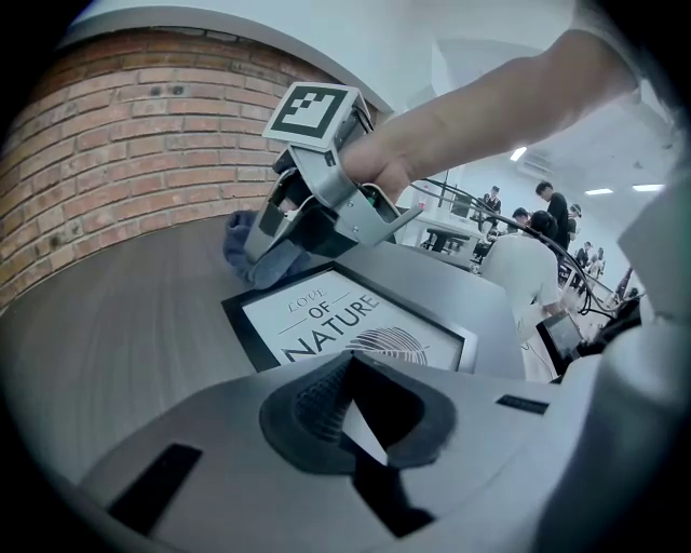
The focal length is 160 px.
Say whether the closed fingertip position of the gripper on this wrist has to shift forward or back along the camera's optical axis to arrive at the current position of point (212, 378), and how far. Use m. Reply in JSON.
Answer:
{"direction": "back", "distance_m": 0.027}

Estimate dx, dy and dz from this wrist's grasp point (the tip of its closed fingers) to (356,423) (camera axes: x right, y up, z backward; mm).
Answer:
(-2, -55, 18)

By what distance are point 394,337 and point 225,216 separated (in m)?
0.634

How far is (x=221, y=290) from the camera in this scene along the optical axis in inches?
6.55

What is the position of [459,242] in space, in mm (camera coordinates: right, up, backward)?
(705, 190, -908)

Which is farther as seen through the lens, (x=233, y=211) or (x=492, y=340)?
(x=233, y=211)

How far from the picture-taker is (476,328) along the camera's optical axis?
0.158 metres

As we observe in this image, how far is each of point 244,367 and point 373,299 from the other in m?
0.139

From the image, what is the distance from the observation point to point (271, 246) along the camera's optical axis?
0.486 feet

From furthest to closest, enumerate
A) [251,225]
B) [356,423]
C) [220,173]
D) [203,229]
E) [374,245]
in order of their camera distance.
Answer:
[220,173] > [203,229] > [251,225] > [374,245] > [356,423]

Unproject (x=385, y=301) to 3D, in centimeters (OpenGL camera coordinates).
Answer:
(4.3, -3.3, -17.9)

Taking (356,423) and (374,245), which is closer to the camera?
(356,423)

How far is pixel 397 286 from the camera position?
218 mm

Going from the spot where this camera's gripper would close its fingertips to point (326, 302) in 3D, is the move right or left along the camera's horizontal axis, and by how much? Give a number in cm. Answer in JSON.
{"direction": "left", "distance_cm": 3.0}

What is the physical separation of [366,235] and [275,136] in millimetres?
112

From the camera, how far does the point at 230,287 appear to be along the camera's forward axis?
0.565 ft

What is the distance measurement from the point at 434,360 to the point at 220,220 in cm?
61.5

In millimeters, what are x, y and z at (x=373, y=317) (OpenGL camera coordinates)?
(25, -44, -156)

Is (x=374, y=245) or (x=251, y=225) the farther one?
(x=251, y=225)

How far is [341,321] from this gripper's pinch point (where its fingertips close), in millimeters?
40

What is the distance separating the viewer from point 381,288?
197 mm

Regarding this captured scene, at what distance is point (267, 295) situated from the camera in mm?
162

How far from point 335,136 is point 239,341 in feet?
0.581

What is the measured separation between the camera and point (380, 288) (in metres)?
0.197

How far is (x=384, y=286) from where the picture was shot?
8.48 inches

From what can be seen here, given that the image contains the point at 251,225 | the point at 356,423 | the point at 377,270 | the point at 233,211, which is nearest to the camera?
the point at 356,423

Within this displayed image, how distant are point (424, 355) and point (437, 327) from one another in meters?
0.043
